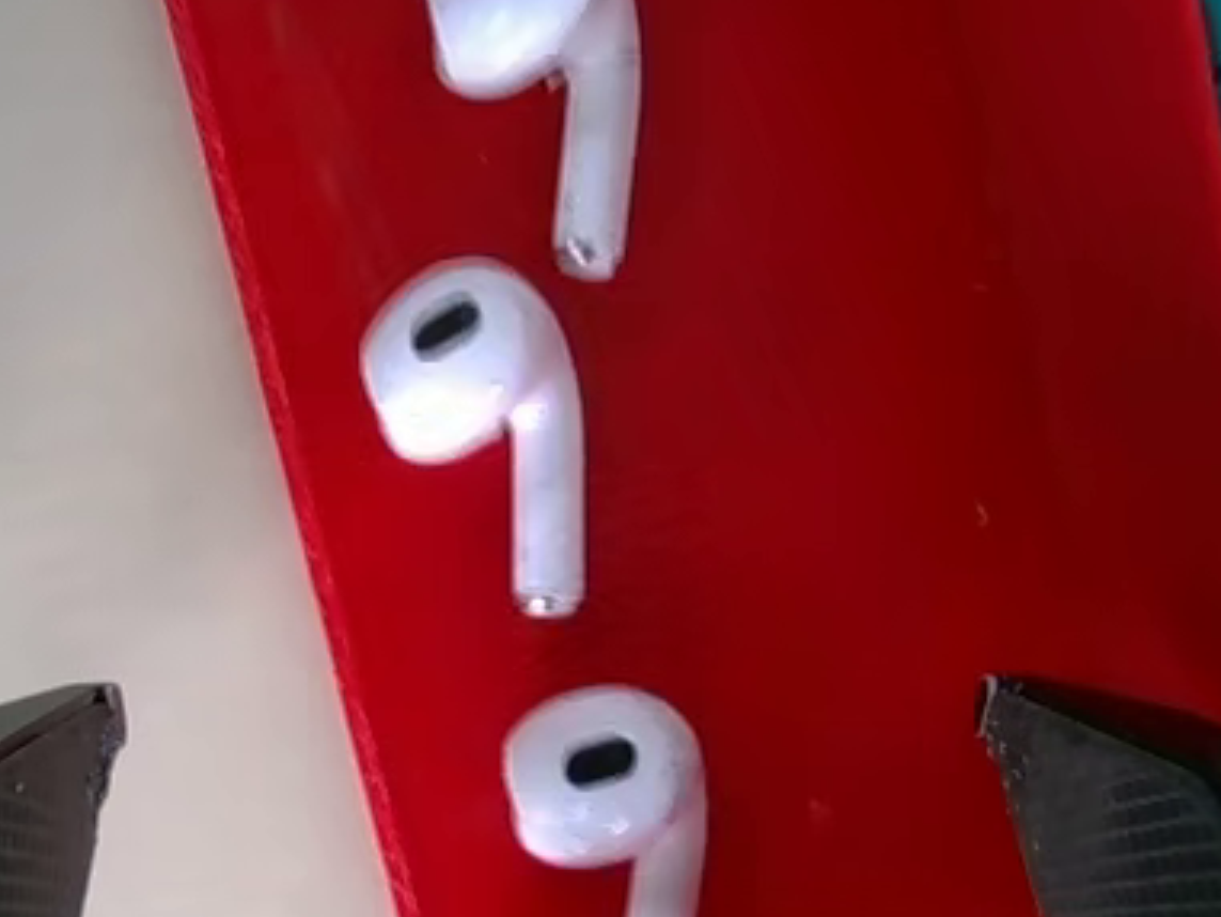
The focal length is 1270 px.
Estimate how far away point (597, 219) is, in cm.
13.3
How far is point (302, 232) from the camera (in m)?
0.14
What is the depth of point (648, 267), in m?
0.14
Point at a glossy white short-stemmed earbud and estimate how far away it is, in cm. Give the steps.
Position in the image: (600, 764)
Edge pixels: (523, 848), (703, 848)
Size in the image = 703 - 523 = 180 px
Actual size ~ 1.9 cm
Depth = focal length * actual size / size in the image = 1270 * 1.9 / 180 = 13.4 cm
